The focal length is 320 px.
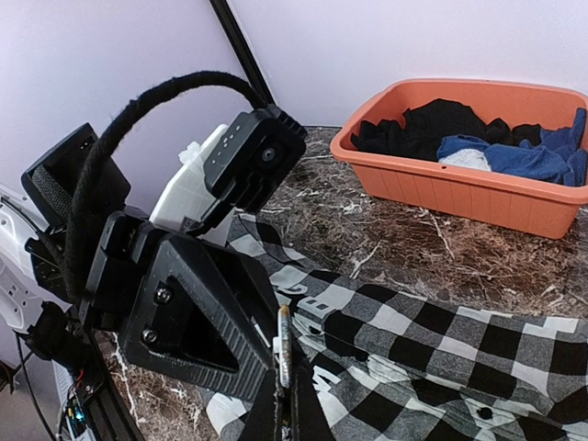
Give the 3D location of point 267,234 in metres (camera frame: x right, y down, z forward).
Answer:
(-0.024, 0.019, 0.442)

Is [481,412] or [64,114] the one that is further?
[64,114]

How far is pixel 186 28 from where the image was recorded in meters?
0.659

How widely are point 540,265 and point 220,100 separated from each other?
2.555 feet

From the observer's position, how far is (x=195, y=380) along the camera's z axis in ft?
0.389

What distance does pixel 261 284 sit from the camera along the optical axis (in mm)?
148

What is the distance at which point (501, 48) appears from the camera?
378mm

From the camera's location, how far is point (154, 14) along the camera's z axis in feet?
1.943

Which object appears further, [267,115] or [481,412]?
[481,412]

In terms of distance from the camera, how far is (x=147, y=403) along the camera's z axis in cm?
35.7

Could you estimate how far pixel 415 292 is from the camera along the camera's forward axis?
0.343 metres

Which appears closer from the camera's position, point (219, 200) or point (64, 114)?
point (219, 200)

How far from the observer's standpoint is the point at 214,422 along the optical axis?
254 mm

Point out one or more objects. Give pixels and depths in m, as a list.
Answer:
- brooch (283, 342): 0.090 m

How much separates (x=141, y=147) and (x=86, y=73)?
0.217 metres

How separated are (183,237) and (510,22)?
1.793ft

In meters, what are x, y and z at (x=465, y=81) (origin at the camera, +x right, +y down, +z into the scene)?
(0.317, -0.246, 0.456)

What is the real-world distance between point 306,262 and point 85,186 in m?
0.326
